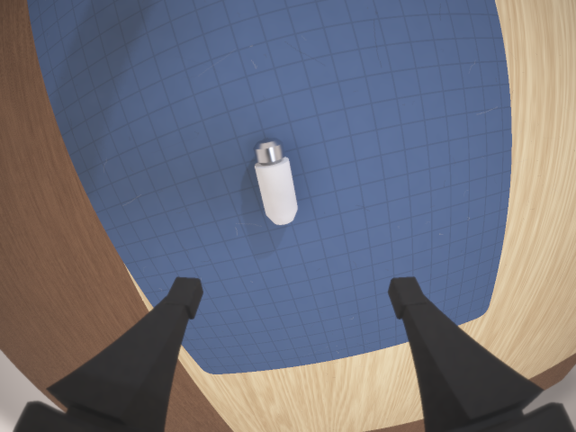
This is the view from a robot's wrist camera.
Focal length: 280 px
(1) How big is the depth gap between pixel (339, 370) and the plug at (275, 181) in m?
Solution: 0.131
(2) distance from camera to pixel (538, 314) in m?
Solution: 0.277
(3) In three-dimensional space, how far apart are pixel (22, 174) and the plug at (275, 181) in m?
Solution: 1.809
